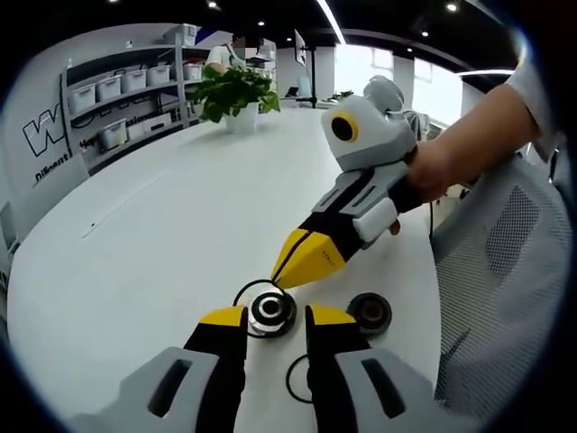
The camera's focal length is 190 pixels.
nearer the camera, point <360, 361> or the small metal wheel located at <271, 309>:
point <360, 361>
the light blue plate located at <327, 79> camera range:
not in frame
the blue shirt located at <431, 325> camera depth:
no blue shirt in view
